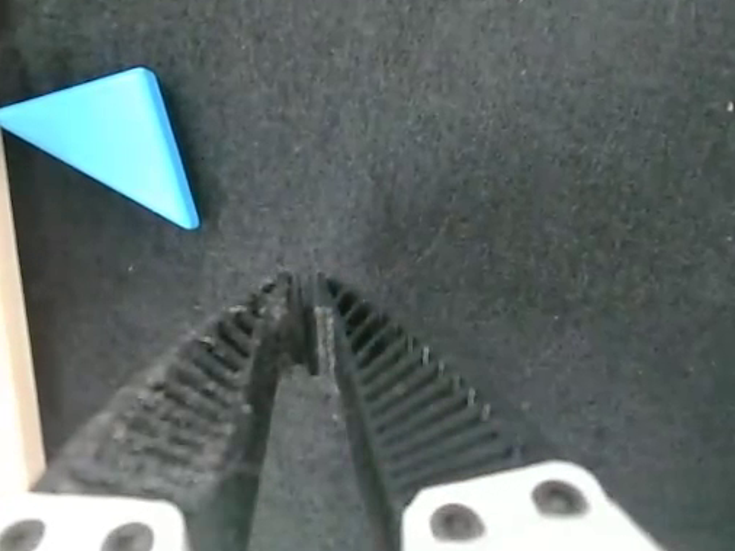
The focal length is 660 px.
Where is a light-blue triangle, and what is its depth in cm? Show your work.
Pixel: (103, 125)
Edge pixels: (90, 176), (148, 70)
Apparent size = √((148 - 90)² + (176 - 70)²) = 121 px
Actual size ≈ 2.5 cm
Distance from the camera = focal length · actual size / apparent size = 660 · 2.5 / 121 = 13.6 cm
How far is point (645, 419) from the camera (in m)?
0.15
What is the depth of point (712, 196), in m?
0.14
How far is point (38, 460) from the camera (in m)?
0.15
